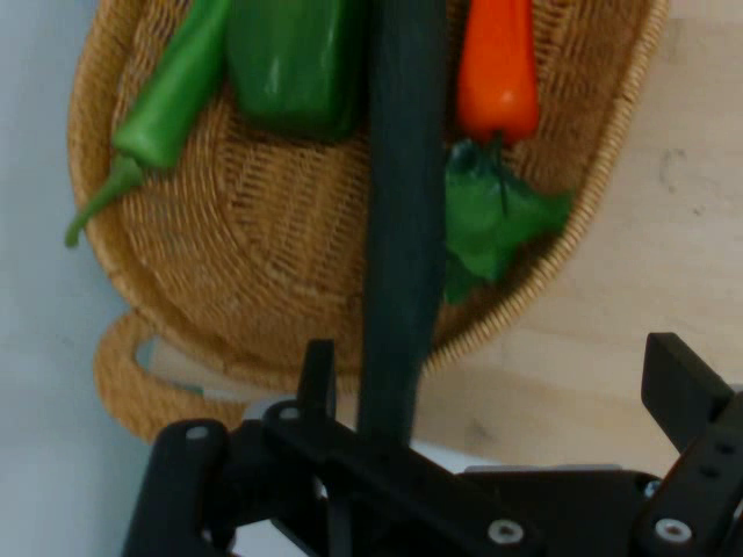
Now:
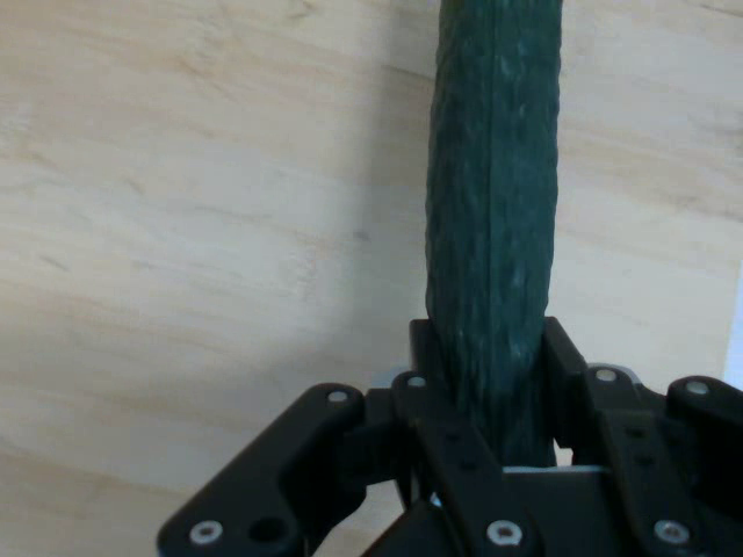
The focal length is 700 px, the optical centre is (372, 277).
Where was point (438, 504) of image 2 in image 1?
on the gripper
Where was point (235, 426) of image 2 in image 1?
out of view
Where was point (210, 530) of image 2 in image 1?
on the gripper
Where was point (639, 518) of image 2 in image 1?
on the gripper
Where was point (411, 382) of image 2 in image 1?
on the gripper
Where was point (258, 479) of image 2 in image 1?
on the gripper
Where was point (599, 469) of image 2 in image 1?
on the gripper
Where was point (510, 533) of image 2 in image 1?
on the gripper
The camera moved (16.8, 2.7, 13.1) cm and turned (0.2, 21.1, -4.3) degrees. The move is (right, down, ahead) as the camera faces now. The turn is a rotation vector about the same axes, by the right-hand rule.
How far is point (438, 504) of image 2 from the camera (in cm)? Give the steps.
In image 1: it moves with the camera, so can't triangulate
Depth by eye ~ 11.1 cm
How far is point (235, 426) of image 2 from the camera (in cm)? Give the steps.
In image 1: out of view, so can't triangulate
Depth by eye ~ 23.9 cm
